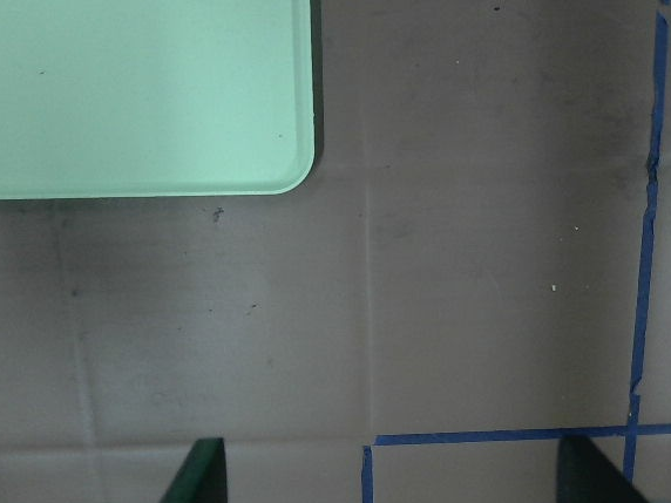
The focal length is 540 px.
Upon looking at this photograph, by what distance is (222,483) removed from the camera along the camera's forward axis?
144 millimetres

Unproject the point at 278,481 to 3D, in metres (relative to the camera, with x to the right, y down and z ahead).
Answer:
(-0.052, 0.210, 0.497)

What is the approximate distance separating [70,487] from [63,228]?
0.241m

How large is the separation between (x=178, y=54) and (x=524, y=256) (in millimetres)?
321

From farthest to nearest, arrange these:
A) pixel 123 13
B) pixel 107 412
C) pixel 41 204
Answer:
pixel 107 412
pixel 41 204
pixel 123 13

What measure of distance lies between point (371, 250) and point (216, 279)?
13.2 cm

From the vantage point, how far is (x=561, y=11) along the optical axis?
0.410m

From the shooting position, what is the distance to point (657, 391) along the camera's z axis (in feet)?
1.555

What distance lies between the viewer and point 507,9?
410 millimetres

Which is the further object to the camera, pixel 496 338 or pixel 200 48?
pixel 496 338

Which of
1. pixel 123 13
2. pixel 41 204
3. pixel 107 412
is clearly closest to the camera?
pixel 123 13

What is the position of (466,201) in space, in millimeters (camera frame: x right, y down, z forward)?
(107, -41, 441)

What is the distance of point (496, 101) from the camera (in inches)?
16.71

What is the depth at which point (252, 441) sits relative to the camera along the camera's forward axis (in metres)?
0.489

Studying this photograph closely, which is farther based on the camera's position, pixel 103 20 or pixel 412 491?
pixel 412 491

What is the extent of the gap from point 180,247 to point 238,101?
129mm

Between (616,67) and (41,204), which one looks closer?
(616,67)

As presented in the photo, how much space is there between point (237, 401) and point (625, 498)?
1.333 ft

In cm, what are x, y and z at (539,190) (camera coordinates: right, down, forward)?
(16.7, -5.0, 43.9)

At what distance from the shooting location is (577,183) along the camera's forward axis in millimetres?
437

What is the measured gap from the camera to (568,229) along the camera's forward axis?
0.445m

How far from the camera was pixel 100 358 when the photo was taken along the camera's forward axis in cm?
47.4

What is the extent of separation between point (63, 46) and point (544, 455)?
530 millimetres
